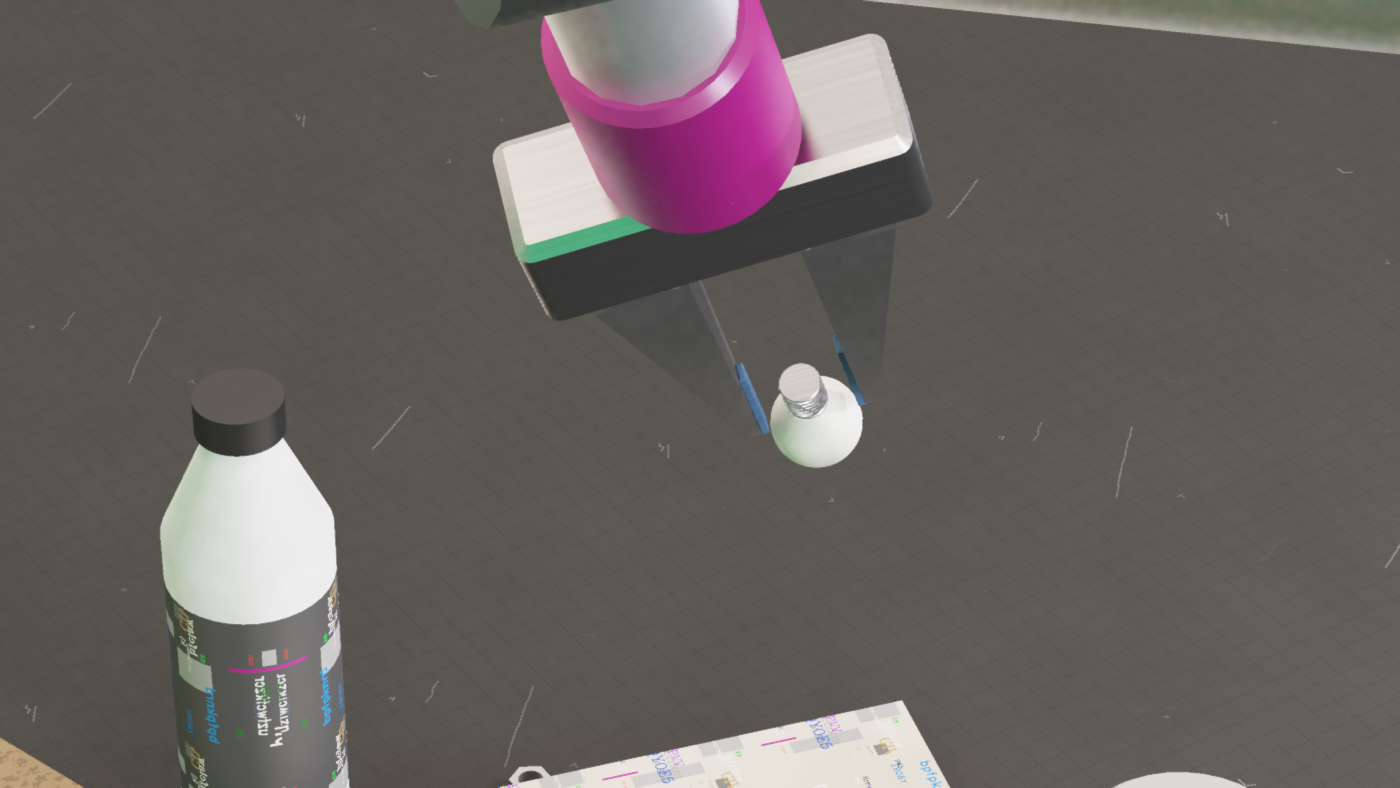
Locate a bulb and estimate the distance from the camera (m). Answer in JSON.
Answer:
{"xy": [814, 418], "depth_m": 1.378}

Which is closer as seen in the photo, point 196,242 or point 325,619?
point 325,619

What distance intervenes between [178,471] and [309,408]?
0.060m

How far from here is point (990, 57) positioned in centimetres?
211.1

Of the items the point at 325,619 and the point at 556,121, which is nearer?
the point at 325,619

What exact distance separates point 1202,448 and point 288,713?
1.314 feet

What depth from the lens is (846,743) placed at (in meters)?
1.727

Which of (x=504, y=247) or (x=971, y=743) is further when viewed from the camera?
(x=504, y=247)

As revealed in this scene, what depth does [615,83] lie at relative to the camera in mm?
1164

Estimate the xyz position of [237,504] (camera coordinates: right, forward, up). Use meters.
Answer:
(-0.149, 1.636, -0.036)

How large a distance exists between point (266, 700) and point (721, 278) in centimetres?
37.8

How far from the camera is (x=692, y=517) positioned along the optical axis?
1.866 meters

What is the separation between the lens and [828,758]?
172.1 cm

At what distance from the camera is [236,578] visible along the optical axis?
5.385 feet

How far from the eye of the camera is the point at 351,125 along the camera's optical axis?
6.798 feet

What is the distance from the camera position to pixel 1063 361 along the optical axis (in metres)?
1.942

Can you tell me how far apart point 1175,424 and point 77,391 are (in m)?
0.416

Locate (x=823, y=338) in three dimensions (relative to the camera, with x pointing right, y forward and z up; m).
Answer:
(0.047, 1.954, 0.021)
